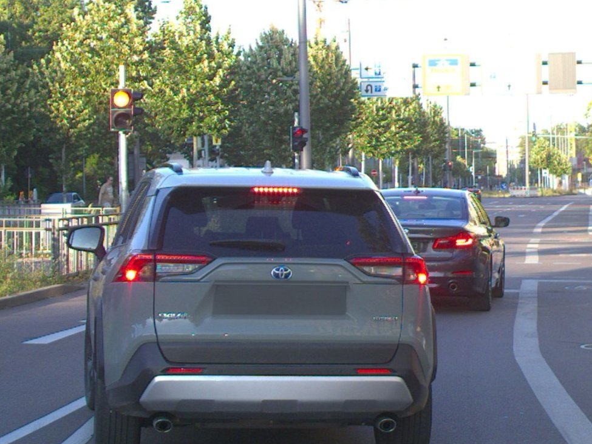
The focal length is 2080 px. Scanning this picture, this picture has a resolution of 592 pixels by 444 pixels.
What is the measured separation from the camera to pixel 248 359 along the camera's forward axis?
34.6 ft

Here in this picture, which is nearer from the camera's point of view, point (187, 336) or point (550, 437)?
point (187, 336)

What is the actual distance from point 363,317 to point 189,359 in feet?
2.98

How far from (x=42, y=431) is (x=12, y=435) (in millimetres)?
195

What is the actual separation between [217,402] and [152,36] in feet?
119

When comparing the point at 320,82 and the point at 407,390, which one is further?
the point at 320,82

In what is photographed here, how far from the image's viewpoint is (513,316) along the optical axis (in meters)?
24.3

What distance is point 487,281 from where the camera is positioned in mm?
24017

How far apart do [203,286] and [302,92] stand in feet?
203

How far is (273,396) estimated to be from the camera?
34.5 ft

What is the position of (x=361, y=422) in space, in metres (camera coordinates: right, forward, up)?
(0.33, 10.61, -1.01)

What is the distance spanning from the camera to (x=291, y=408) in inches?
414

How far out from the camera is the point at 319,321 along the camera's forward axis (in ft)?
34.4

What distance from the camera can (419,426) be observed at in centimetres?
1070

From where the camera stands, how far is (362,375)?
10.6m

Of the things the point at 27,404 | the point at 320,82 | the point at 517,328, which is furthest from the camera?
the point at 320,82

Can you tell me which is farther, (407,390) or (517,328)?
(517,328)

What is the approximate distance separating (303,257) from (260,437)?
0.97 meters

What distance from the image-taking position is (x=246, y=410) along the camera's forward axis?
10.5m

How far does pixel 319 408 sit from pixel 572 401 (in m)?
5.17

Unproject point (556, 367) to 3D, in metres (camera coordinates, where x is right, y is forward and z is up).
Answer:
(2.26, 17.98, -1.25)

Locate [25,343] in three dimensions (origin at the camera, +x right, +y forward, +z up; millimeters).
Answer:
(-2551, 19840, -1140)

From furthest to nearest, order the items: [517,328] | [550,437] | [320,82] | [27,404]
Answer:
[320,82]
[517,328]
[27,404]
[550,437]
